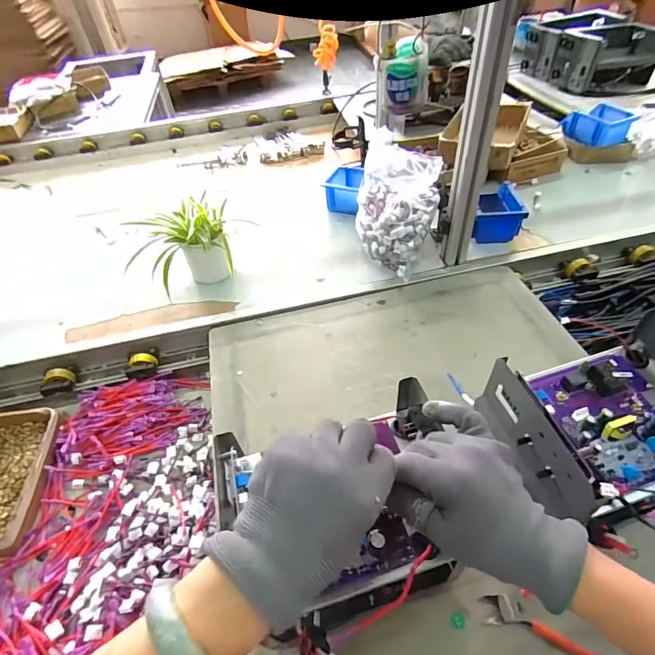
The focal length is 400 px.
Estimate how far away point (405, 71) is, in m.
0.495
